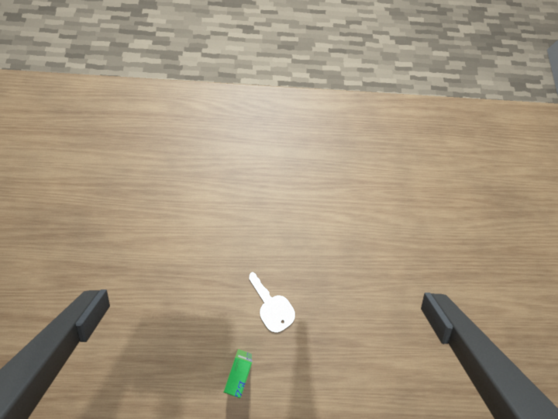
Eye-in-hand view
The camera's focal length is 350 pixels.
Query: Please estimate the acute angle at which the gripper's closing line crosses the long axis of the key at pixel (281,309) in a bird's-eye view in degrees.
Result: 56
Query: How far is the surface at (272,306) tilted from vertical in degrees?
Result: 90
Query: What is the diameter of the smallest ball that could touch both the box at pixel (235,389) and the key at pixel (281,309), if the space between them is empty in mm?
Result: 25
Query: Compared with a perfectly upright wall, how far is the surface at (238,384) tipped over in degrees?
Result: 90
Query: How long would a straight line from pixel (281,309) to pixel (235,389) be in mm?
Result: 86
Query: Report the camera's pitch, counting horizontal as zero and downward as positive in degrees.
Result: 73
